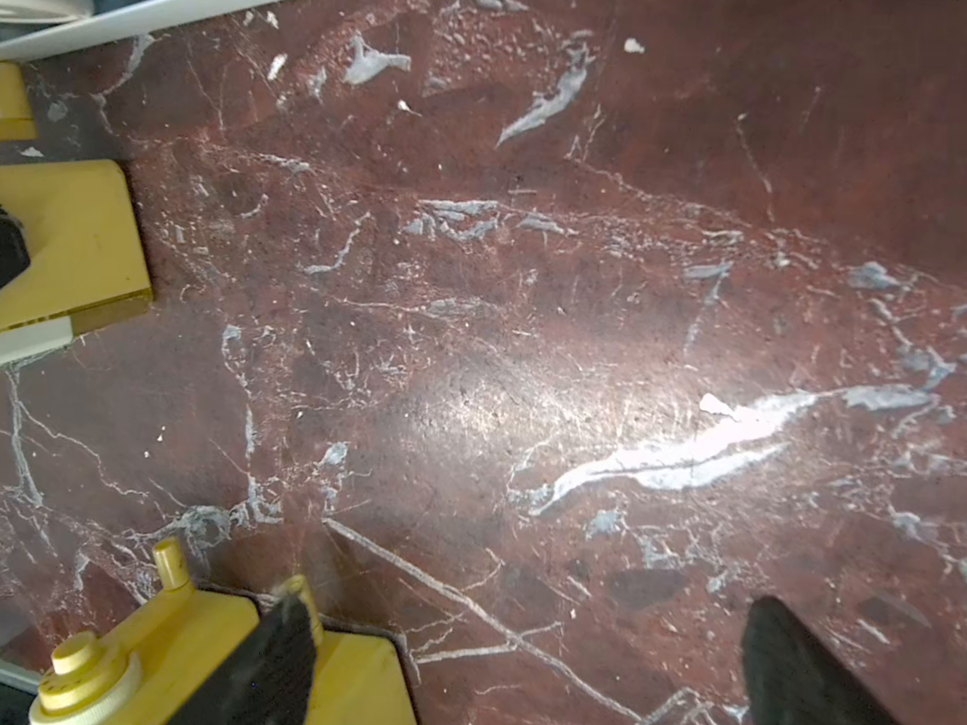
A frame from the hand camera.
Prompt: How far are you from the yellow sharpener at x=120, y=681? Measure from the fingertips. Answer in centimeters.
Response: approx. 22.1 centimetres

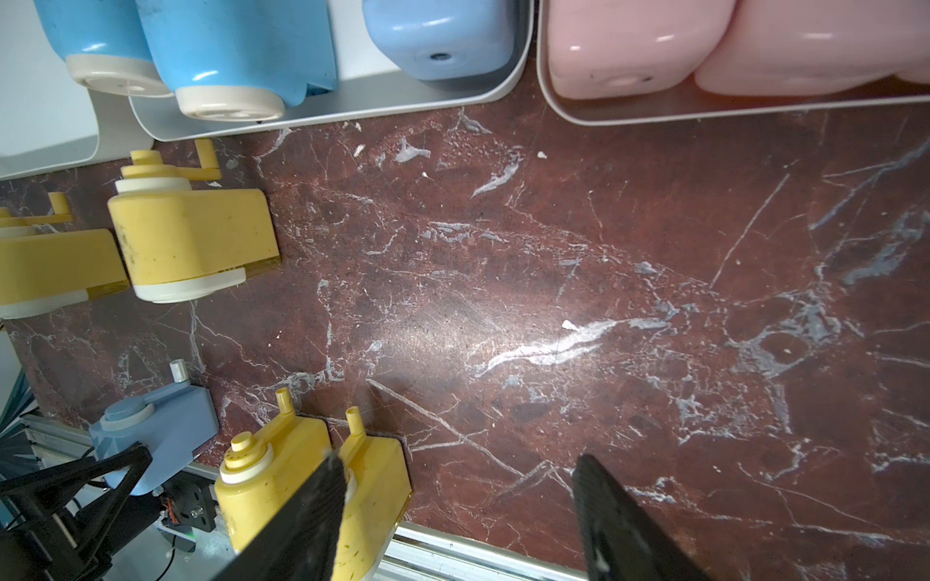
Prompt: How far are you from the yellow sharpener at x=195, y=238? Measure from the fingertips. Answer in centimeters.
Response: approx. 21.8 centimetres

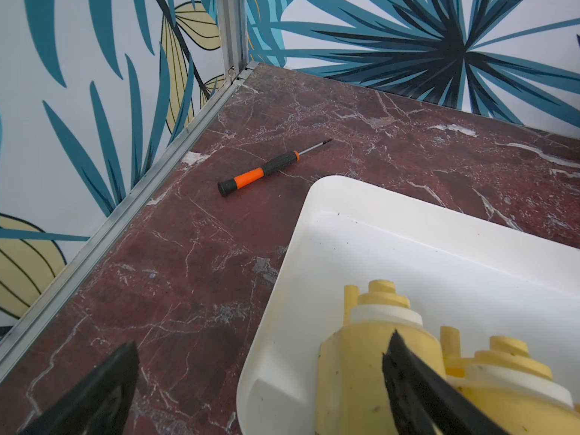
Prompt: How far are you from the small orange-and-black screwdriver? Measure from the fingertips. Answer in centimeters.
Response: approx. 20.6 centimetres

